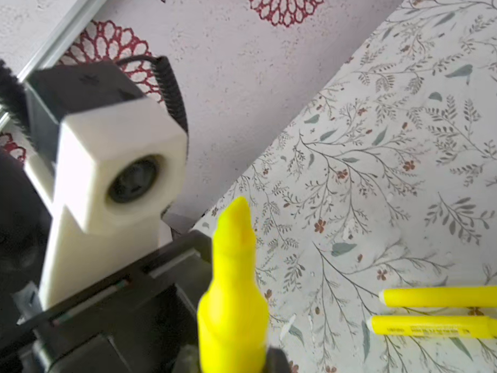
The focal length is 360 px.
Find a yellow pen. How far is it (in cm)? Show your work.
Pixel: (232, 308)
Edges: (199, 346), (267, 346)
Apparent size = 267 - 199 = 68 px
Actual size ~ 1.5 cm
Depth = focal length * actual size / apparent size = 360 * 1.5 / 68 = 7.9 cm
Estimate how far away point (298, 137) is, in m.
0.623
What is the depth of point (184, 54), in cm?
65.2
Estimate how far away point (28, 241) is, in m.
0.168
